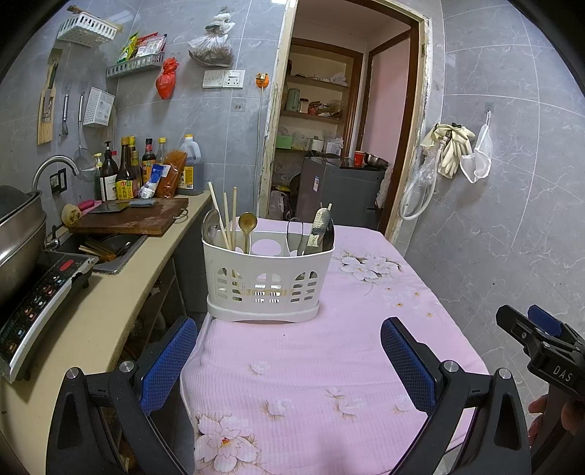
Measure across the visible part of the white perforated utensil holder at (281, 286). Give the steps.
True size ≈ 17.2 cm
Edge pixels: (206, 275), (324, 277)
Size in the image = sqrt((324 - 206)^2 + (277 - 275)^2) = 118 px
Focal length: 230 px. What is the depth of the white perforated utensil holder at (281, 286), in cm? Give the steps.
Depth = focal length * true size / size in the image = 230 * 17.2 / 118 = 33.5 cm
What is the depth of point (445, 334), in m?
0.34
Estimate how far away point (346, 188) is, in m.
1.38
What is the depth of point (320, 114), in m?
1.91
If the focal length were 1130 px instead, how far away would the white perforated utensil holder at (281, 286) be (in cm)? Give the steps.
Depth = focal length * true size / size in the image = 1130 * 17.2 / 118 = 164.7 cm
